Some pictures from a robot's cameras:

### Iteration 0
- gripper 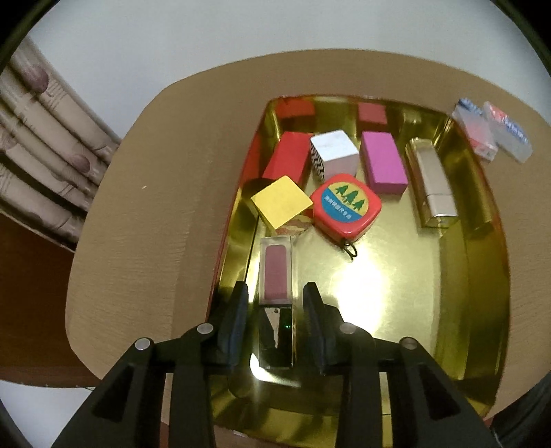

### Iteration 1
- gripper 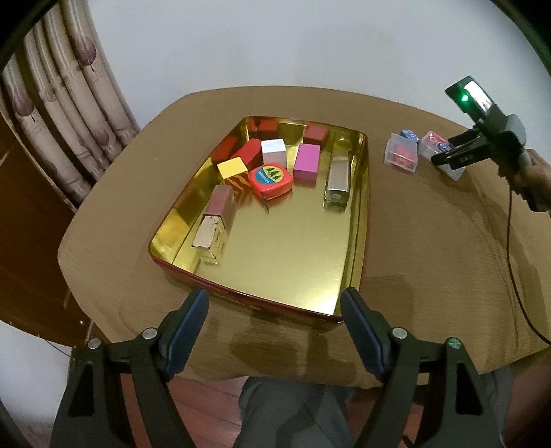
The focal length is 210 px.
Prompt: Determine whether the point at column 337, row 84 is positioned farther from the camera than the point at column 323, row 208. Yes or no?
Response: yes

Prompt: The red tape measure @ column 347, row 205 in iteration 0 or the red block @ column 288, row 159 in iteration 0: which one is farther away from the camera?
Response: The red block, by depth.

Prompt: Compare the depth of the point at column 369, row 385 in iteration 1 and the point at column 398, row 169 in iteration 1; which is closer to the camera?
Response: I'd say the point at column 369, row 385 in iteration 1.

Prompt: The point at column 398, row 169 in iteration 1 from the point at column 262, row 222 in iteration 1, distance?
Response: approx 21.8 cm

